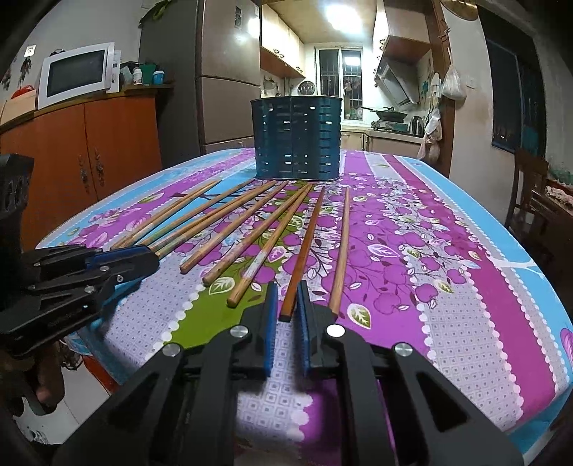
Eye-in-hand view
**Question:** What's the distance from my viewpoint to the surface at (152,241), in millimeters?
**Answer:** The camera is 197 mm from the surface at (152,241).

**Question:** Estimate the real-world distance between the surface at (314,389) and the surface at (345,69). [millimeters]
**Answer:** About 3987 mm, straight-line.

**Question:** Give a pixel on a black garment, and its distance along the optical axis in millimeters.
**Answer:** This photo doesn't show any black garment.

**Question:** Find the fridge. Give the pixel, then the depth in millimeters.
**Answer:** (215,82), 840 mm

**Question:** distance camera the reddish-brown chopstick seen at (304,251)
[millimeters]
**Answer:** About 172 mm from the camera.

